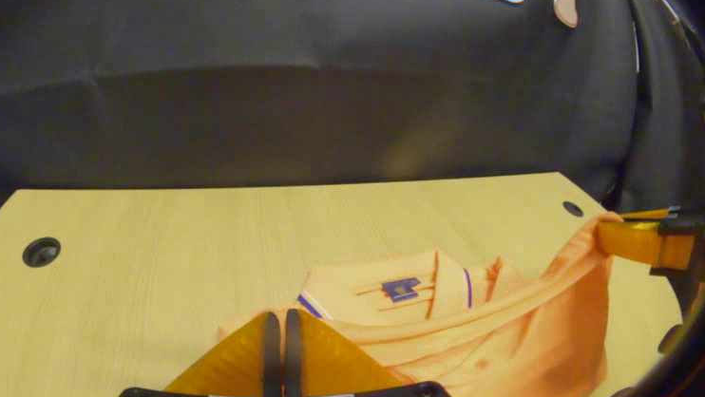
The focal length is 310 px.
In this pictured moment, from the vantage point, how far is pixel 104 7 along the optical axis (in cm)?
20.9

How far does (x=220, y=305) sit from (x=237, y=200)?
7.01 inches

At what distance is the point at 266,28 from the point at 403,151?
0.962 ft

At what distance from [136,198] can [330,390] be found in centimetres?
39.1

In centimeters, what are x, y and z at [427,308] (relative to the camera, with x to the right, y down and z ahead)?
(7.7, 12.0, 27.5)

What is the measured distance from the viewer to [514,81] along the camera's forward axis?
0.477m

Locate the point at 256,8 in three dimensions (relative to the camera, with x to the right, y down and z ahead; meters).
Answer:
(-0.103, -0.263, 0.287)

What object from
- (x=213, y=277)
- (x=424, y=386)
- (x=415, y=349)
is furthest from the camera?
(x=213, y=277)

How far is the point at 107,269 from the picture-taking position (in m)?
0.232

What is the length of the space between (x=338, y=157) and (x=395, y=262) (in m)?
0.207

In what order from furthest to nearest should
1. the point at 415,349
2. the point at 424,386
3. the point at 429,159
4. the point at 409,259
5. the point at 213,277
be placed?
the point at 429,159, the point at 409,259, the point at 213,277, the point at 415,349, the point at 424,386

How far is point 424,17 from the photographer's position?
1.186ft

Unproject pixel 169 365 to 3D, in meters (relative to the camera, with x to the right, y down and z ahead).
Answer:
(-0.133, 0.158, 0.176)

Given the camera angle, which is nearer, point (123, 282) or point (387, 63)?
point (123, 282)

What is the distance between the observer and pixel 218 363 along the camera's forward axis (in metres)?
0.090

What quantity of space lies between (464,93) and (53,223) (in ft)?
2.137

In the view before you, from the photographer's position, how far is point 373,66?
1.247 feet

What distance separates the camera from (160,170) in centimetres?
36.6

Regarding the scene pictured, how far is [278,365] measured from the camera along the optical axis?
0.095 meters

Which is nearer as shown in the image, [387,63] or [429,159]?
[387,63]

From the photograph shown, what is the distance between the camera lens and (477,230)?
412 mm

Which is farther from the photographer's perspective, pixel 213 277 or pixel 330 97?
pixel 330 97

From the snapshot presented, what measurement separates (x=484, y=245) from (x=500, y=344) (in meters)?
0.174
